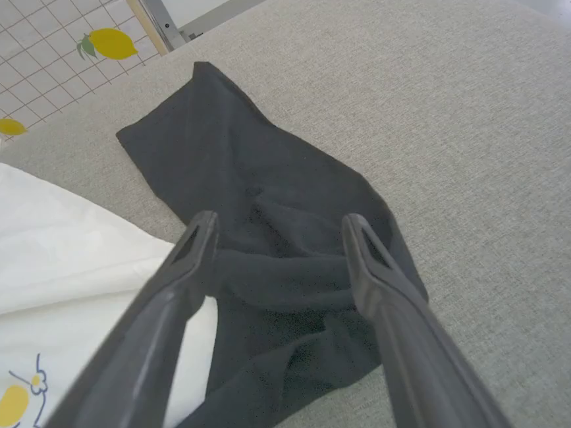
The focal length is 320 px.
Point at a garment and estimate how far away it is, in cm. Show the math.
Location: (222, 164)
Edge pixels: (245, 95), (311, 400)
Size in pixels = √((311 − 245)² + (400 − 95)²) = 312 px
Actual size ≈ 21.1 cm
Depth = focal length × actual size / size in pixels = 320 × 21.1 / 312 = 21.6 cm
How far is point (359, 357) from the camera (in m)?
0.157
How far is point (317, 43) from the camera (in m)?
0.294
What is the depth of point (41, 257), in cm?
23.4
